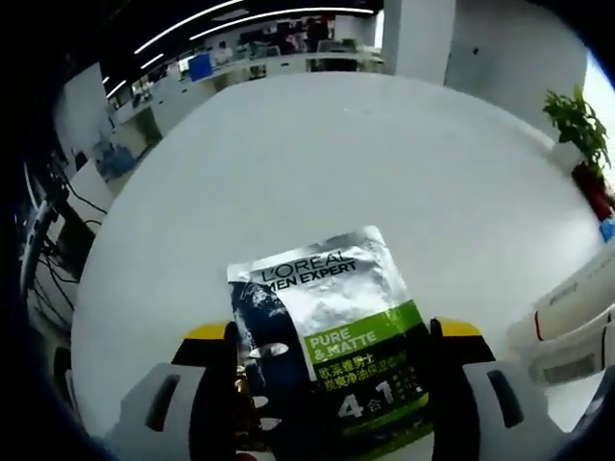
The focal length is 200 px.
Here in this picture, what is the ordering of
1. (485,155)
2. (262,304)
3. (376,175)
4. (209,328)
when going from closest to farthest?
(209,328), (262,304), (376,175), (485,155)

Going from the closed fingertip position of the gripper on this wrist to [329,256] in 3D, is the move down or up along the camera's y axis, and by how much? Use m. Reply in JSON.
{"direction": "up", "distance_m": 0.036}

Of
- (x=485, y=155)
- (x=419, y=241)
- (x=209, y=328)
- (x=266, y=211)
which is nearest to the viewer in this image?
(x=209, y=328)

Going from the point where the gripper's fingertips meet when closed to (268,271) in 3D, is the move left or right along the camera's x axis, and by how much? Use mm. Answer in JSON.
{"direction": "left", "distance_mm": 38}

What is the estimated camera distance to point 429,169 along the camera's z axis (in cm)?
21.3

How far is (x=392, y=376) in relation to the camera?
0.09 metres

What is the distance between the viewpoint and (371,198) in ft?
0.60

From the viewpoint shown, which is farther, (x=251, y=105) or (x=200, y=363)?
(x=251, y=105)

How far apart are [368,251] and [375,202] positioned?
57 mm

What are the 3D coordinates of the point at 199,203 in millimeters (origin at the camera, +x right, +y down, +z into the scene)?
(-139, -36, 187)

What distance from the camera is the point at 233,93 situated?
0.50 m

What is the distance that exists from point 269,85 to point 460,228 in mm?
672

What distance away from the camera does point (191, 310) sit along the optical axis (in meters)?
0.12

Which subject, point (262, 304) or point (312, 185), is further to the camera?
point (312, 185)

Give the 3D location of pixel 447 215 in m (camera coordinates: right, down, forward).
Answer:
(0.115, -0.020, 0.171)

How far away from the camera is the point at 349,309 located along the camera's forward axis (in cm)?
11.6

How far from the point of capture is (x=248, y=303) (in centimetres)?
11.9

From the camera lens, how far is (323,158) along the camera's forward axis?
0.22 meters

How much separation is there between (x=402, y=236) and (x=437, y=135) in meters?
0.24

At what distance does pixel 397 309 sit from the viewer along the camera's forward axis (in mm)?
117

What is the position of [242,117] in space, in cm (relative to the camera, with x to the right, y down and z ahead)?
(-16.9, -23.7, 33.0)

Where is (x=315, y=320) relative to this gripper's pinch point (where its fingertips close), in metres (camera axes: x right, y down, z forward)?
(-0.004, -0.001, -0.012)

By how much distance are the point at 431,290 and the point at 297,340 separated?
0.322 feet

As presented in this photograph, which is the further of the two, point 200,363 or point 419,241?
point 419,241

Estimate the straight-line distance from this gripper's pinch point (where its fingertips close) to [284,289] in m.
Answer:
0.03

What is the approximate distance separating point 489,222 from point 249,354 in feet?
0.80

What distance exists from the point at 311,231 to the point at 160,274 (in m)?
0.15
